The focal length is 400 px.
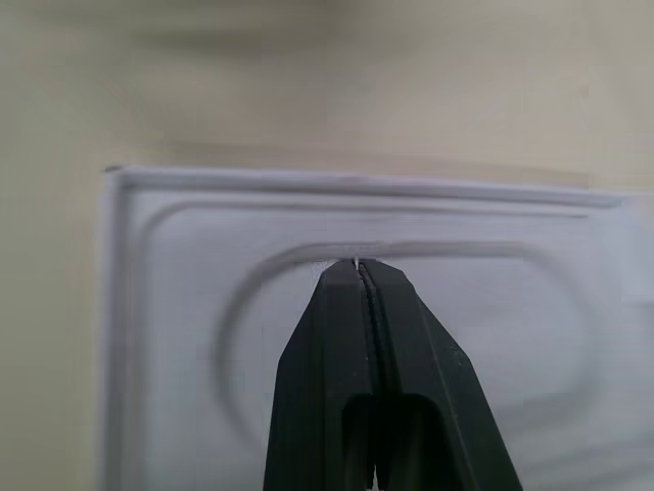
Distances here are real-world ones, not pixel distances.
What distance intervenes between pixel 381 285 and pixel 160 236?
5.6 cm

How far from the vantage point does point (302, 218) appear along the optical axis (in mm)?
111

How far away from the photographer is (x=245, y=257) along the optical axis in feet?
0.33

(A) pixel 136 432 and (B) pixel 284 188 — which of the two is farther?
(B) pixel 284 188

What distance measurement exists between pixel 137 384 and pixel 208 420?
0.02m

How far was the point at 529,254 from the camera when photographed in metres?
0.13

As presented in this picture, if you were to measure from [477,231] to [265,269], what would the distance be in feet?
0.23

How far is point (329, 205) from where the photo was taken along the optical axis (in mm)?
114

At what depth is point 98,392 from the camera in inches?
3.23

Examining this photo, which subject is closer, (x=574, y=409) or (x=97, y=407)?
(x=97, y=407)

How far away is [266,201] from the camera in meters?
0.11

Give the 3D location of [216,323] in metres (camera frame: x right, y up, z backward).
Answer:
(-0.025, -0.019, -0.095)

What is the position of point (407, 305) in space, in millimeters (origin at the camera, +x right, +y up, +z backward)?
(15, -11, -72)

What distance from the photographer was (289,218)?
110 mm

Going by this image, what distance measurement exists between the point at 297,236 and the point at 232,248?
0.057 ft

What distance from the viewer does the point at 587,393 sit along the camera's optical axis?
0.12 metres

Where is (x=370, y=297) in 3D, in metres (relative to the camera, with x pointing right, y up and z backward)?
(0.009, -0.010, -0.076)

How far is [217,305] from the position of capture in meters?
0.10

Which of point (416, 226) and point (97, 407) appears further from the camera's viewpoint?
point (416, 226)

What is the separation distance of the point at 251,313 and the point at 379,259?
3.8 cm

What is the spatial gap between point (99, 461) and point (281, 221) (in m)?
0.07
